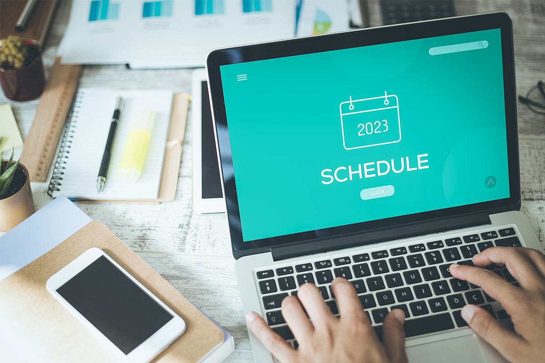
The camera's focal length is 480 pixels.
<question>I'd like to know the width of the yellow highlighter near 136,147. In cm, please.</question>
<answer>2.8 cm</answer>
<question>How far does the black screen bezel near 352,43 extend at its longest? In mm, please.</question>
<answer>312 mm</answer>
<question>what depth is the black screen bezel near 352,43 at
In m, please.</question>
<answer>0.484 m</answer>
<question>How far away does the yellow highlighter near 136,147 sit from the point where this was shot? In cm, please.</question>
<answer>57.2 cm</answer>
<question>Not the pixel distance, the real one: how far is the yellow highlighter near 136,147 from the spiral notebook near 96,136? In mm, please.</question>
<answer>63 mm</answer>
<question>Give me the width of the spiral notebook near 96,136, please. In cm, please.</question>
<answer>16.3 cm</answer>
